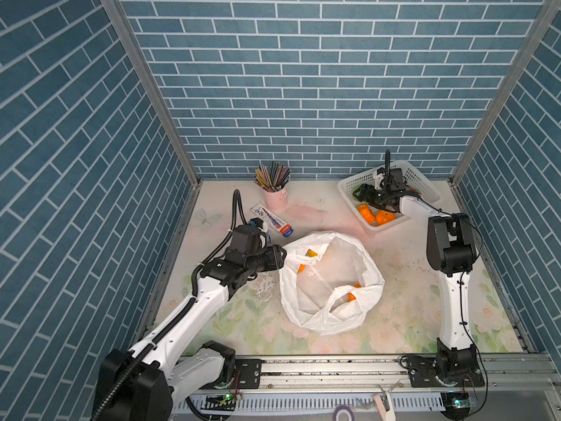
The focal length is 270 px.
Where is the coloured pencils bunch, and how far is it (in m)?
(274, 176), 1.072 m
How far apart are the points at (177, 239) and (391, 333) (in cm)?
85.8
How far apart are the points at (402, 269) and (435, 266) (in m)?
0.335
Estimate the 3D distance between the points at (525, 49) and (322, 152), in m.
0.734
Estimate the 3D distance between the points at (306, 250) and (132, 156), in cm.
61.3
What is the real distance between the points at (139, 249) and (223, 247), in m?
0.425
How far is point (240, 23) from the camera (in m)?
0.793
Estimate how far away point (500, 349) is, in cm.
80.4
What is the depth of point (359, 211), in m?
1.016
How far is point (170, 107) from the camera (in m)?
0.996
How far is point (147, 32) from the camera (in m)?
0.811
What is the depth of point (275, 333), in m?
0.822
